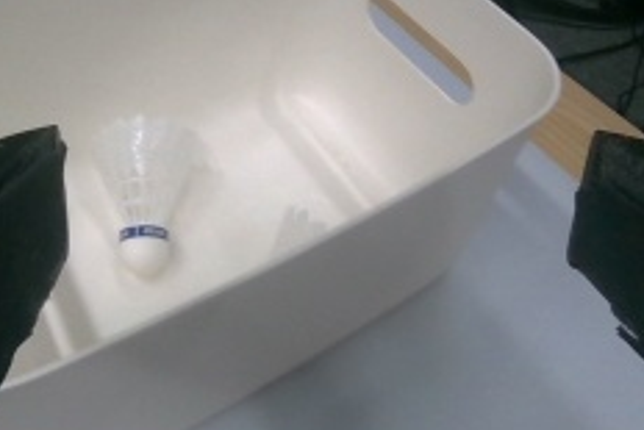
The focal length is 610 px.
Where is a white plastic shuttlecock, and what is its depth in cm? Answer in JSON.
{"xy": [142, 145], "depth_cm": 32.7}
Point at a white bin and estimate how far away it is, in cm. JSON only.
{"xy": [265, 23], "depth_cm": 37.5}
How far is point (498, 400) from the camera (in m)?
0.295
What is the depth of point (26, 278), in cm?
7.8
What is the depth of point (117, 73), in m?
0.342
